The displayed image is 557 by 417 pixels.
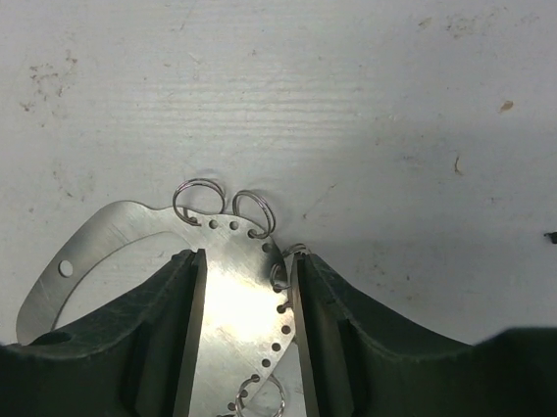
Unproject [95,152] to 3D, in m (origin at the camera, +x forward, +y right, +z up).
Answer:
(0.200, -0.088, 0.027)

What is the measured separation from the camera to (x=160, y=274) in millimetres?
114

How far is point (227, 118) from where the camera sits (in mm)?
188

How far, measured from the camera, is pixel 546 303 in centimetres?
18.0

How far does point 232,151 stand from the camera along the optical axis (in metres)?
0.19

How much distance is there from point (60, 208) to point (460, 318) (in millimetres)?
194

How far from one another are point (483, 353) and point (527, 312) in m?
0.17

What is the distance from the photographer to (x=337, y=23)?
0.18 m

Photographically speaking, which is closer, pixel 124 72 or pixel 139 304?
pixel 139 304

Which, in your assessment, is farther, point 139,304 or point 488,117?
point 488,117

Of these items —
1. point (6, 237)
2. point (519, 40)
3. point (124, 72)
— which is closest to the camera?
point (519, 40)

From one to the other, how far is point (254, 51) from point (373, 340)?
14.6 cm

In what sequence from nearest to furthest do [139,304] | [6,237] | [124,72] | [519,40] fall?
[139,304] < [519,40] < [124,72] < [6,237]

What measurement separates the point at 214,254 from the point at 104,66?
0.10m

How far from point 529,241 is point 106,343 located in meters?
0.17

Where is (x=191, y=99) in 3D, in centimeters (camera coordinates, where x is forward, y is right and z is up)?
(18.9, -3.9, 4.9)

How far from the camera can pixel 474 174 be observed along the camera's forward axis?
0.580 feet

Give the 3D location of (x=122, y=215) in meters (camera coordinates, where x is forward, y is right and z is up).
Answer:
(0.203, -0.076, -0.004)

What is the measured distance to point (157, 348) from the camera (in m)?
0.08

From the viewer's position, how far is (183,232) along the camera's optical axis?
0.20 metres

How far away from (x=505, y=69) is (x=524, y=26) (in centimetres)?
1.6

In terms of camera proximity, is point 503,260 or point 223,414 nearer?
point 503,260

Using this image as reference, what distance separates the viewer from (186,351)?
0.12 m
